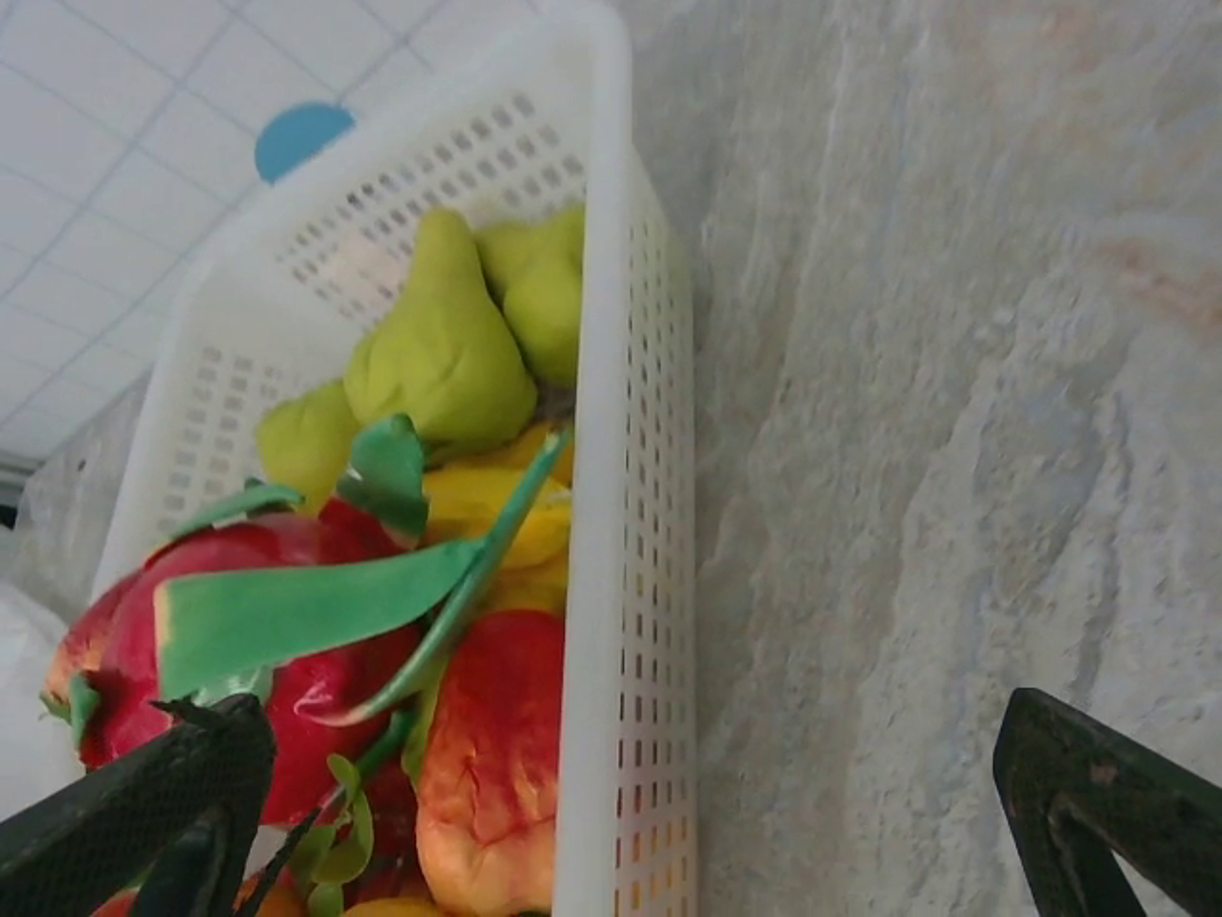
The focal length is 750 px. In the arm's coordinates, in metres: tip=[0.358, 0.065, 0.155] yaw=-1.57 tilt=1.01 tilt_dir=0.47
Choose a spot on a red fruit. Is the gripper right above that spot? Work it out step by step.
Red fruit: at (485, 826)
Going straight down, the gripper lands at: (941, 754)
Offset right in the image ~ -0.079 m
Offset up in the image ~ -0.017 m
Image right, in the arm's axes = (cos(yaw), sin(yaw)) = (cos(-1.57), sin(-1.57)) = (0.001, -1.000)
Image up, in the arm's axes = (-sin(yaw), cos(yaw)) = (1.000, 0.001)
Move = offset right * image right + offset up * image up = -0.079 * (0.001, -1.000) + (-0.017) * (1.000, 0.001) = (-0.017, 0.079) m
Goal = tip + move = (0.358, 0.065) + (-0.017, 0.079) = (0.341, 0.144) m
Length of the move = sqrt((-0.017)**2 + 0.079**2) = 0.081 m
Lined up (within 0.02 m)? 0.081 >= 0.02, so no
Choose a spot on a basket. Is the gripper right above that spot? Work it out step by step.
Basket: at (520, 134)
Going straight down, the gripper lands at: (941, 754)
Offset right in the image ~ -0.089 m
Offset up in the image ~ 0.204 m
Image right, in the arm's axes = (cos(yaw), sin(yaw)) = (cos(-1.57), sin(-1.57)) = (0.001, -1.000)
Image up, in the arm's axes = (-sin(yaw), cos(yaw)) = (1.000, 0.001)
Move = offset right * image right + offset up * image up = -0.089 * (0.001, -1.000) + 0.204 * (1.000, 0.001) = (0.204, 0.089) m
Goal = tip + move = (0.358, 0.065) + (0.204, 0.089) = (0.562, 0.154) m
Length of the move = sqrt(0.204**2 + 0.089**2) = 0.223 m
Lined up (within 0.02 m)? 0.223 >= 0.02, so no
